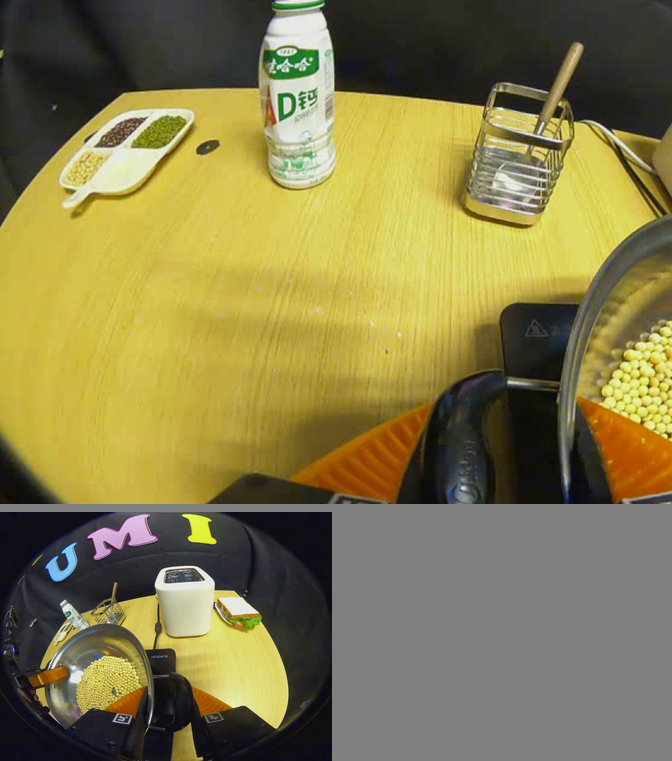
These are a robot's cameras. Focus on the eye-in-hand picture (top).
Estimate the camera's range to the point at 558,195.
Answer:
The distance between the lens and the point at 558,195 is 33 cm.
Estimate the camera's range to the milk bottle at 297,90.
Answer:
The distance between the lens and the milk bottle at 297,90 is 29 cm.
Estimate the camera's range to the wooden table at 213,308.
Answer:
The distance between the lens and the wooden table at 213,308 is 29 cm.
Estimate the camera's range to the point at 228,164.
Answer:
The distance between the lens and the point at 228,164 is 41 cm.
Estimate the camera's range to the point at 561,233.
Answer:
The distance between the lens and the point at 561,233 is 30 cm.
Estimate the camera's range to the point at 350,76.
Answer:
The distance between the lens and the point at 350,76 is 55 cm.
